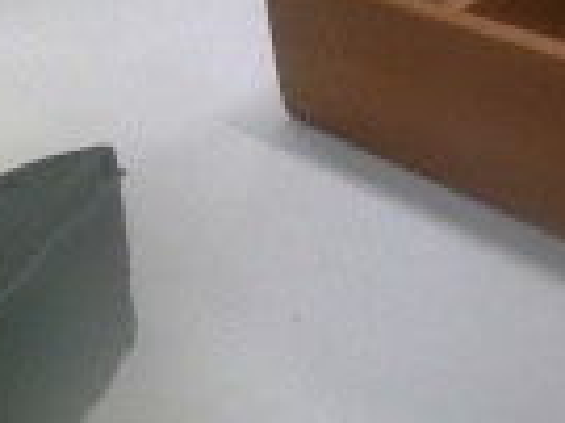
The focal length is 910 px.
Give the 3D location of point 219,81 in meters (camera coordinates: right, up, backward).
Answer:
(-0.020, 0.044, -0.315)

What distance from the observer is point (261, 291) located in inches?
8.80

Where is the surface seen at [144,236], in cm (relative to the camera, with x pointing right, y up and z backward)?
(-3.4, -0.6, -24.9)

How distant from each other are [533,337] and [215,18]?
20.7 cm

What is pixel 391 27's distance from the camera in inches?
9.01

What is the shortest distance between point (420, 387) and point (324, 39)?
10.7 centimetres

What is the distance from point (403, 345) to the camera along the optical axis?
7.89 inches

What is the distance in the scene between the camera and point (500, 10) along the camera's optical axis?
0.23 meters

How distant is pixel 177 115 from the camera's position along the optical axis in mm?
299

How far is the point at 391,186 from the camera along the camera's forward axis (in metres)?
0.25

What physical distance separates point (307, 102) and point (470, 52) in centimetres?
7.4

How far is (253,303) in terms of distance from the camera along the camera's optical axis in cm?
22.0

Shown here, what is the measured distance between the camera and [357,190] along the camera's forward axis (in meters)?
0.25

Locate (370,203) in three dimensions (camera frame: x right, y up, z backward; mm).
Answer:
(24, 2, -245)

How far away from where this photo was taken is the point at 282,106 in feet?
0.96

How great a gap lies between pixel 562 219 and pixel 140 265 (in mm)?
106
